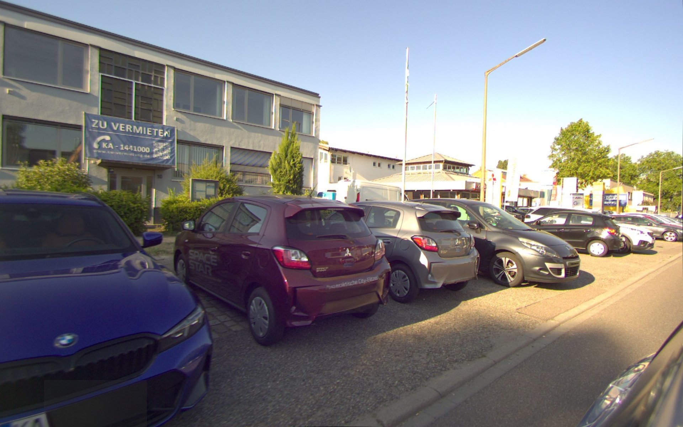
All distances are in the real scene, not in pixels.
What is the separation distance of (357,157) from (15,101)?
3767 centimetres

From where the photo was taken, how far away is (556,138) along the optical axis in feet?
177

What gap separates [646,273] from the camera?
9013 millimetres

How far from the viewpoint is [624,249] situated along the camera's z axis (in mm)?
13421

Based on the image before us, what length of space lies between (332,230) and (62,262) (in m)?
2.38

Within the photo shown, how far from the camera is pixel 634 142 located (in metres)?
37.2

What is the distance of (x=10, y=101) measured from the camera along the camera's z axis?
12.7 m

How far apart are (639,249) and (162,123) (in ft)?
68.1

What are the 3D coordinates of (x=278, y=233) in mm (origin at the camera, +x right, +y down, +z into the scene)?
(-595, 240, 3579)

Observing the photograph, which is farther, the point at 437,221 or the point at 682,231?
the point at 682,231

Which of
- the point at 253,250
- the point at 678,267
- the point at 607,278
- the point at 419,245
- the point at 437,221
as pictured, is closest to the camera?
the point at 253,250

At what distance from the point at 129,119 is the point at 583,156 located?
57.0m

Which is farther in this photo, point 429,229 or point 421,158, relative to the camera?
point 421,158

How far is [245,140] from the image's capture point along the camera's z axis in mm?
18551

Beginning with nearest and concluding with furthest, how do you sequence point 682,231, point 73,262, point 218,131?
1. point 73,262
2. point 218,131
3. point 682,231

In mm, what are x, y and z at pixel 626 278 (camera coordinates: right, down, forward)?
(6703, 1528, 8165)

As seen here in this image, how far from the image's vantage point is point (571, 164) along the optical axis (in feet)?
172

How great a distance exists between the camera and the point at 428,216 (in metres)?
5.42

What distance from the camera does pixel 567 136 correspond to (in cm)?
5263

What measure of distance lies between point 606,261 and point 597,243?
1.96 metres

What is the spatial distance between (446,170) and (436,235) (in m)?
36.3

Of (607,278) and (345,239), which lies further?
(607,278)

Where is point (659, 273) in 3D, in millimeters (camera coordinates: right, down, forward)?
(8398, 1611, 9199)
